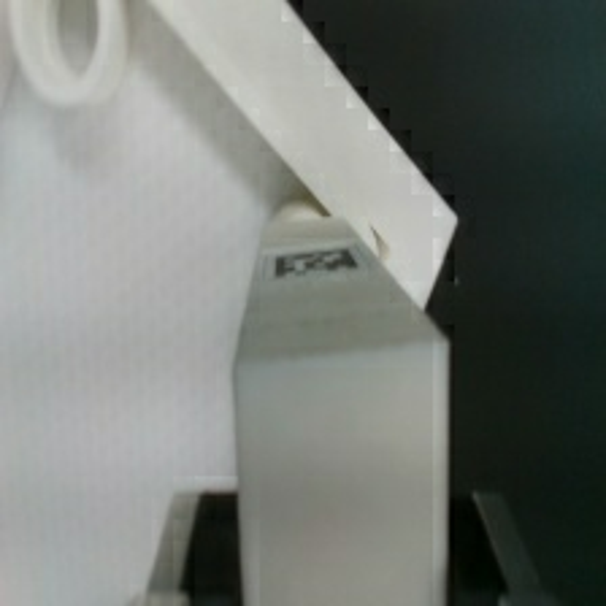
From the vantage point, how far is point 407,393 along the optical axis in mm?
65

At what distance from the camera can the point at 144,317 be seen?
0.192m

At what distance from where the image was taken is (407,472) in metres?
0.067

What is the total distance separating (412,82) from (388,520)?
151 millimetres

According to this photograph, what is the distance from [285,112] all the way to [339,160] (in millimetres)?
24

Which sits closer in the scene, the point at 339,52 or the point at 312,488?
the point at 312,488

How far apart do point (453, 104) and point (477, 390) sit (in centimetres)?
8.2

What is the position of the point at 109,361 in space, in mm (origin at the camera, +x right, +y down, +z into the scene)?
(-89, 16, 193)

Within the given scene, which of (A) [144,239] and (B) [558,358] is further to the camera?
(B) [558,358]

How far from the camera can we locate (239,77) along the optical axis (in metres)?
0.160

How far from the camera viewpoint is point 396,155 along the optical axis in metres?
0.170

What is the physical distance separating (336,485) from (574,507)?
0.222 metres

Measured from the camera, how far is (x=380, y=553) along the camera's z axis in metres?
0.069

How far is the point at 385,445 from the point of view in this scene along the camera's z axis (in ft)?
0.217

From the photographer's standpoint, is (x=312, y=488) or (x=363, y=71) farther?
(x=363, y=71)

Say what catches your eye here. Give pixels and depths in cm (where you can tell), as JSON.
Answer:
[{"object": "round socket", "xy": [82, 55]}, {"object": "tabletop", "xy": [109, 325], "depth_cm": 19.1}, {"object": "leg", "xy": [339, 407], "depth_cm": 6.5}]

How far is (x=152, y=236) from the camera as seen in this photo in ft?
0.617

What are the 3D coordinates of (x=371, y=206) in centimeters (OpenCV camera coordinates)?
(2.6, -2.1, 17.2)
